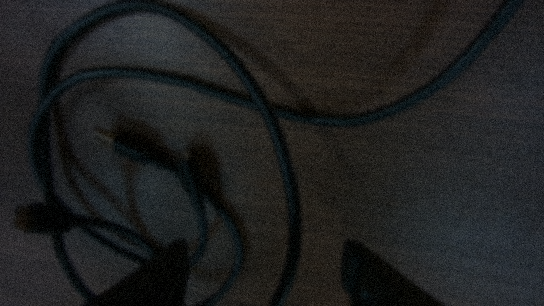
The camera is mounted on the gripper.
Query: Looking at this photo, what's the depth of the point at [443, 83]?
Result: 4.6 in.
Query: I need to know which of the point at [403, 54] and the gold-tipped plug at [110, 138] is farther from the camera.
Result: The gold-tipped plug at [110, 138].
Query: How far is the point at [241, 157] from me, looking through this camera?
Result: 6.2 in.
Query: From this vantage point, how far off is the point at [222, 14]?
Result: 5.0 in.
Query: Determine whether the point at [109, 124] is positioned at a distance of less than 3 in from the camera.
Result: No.
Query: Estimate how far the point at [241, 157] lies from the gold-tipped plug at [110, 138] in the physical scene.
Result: 2.9 in.
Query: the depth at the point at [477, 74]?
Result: 4.7 in.
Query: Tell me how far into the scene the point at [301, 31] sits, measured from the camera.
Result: 4.9 in.
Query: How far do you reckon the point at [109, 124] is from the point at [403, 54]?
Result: 6.4 in.
